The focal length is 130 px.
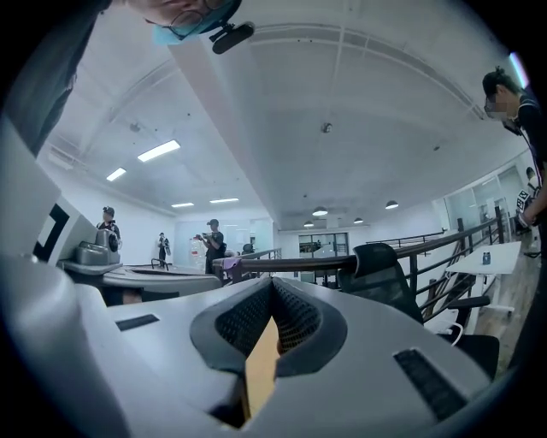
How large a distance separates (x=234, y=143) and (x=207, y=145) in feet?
6.817

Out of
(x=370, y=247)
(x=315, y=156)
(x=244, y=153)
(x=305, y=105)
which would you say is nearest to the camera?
(x=370, y=247)

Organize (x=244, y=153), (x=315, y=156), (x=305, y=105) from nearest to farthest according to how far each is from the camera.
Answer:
(x=244, y=153), (x=305, y=105), (x=315, y=156)

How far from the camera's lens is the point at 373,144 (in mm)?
2444

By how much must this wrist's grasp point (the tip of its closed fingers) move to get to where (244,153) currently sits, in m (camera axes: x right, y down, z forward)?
(-0.355, -0.820, 1.356)

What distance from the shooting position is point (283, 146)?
2791mm

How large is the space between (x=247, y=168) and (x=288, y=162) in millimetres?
1831

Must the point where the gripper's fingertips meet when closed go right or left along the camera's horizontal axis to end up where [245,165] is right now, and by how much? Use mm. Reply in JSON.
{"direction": "left", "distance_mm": 382}

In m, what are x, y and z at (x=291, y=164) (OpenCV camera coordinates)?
(0.495, -1.407, 3.351)

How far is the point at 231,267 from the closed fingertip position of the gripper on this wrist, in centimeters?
81.7

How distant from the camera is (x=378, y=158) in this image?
9.223 feet

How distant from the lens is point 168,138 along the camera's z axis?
2264 mm

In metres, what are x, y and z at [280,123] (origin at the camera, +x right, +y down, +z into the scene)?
(0.140, -1.839, 2.233)

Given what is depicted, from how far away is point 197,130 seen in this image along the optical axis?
2294 millimetres

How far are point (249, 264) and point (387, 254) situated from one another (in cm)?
88.8

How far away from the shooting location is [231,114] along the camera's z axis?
36.38 inches

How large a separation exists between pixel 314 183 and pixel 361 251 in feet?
12.556

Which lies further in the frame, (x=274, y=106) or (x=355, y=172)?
(x=355, y=172)

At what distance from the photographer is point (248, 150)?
142.2 cm

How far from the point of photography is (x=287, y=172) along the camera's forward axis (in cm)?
365.0

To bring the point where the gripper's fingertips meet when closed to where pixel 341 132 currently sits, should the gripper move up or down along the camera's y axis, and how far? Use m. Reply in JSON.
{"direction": "up", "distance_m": 1.866}

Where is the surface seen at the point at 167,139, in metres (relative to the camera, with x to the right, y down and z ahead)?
(-2.538, -1.842, 2.268)

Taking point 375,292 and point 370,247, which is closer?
point 375,292

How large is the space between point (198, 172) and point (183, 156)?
71.1 centimetres

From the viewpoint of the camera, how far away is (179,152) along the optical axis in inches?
107.31

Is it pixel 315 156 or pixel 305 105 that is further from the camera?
pixel 315 156

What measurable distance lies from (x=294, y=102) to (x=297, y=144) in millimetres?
981
